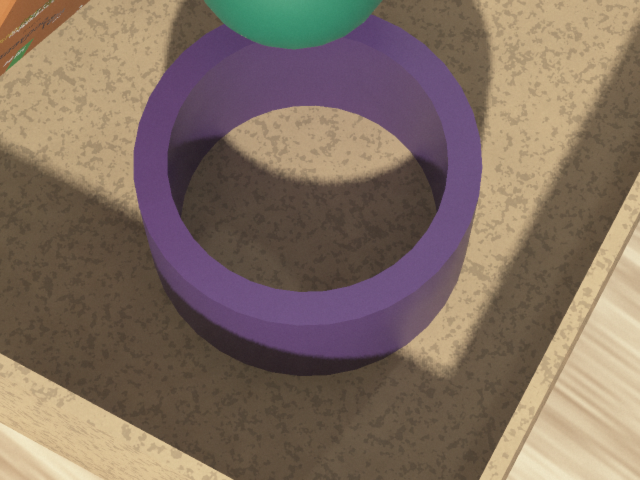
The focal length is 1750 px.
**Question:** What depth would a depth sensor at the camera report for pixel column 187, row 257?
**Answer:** approximately 0.464 m

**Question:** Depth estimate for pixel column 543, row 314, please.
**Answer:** approximately 0.508 m

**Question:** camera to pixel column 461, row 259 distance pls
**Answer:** approximately 0.492 m

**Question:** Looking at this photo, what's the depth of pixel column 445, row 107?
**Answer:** approximately 0.479 m

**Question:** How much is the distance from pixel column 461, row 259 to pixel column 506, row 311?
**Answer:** approximately 0.027 m

